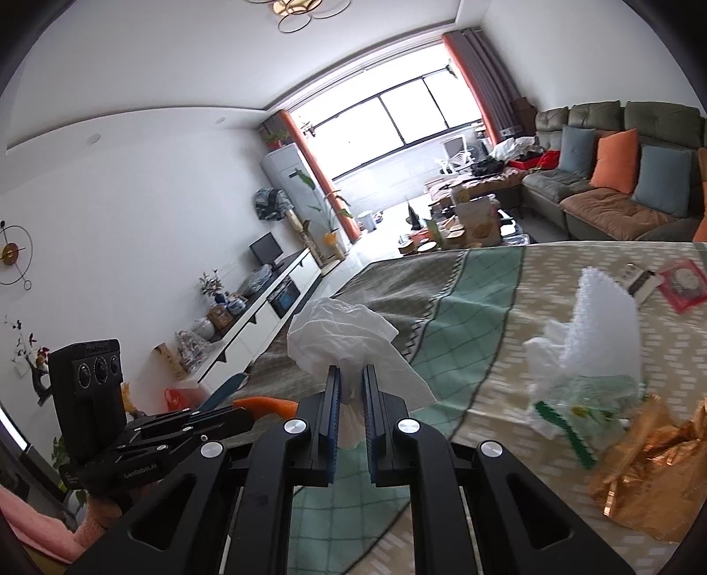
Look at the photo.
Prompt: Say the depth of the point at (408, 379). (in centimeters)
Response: around 13.0 cm

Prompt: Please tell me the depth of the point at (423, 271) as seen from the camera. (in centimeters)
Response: around 36.9 cm

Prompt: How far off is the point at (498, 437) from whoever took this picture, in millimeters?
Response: around 145 mm

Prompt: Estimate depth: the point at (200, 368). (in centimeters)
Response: around 151.0 cm

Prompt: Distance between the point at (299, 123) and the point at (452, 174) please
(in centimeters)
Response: around 247.0 cm

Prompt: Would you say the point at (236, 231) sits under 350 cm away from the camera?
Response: yes

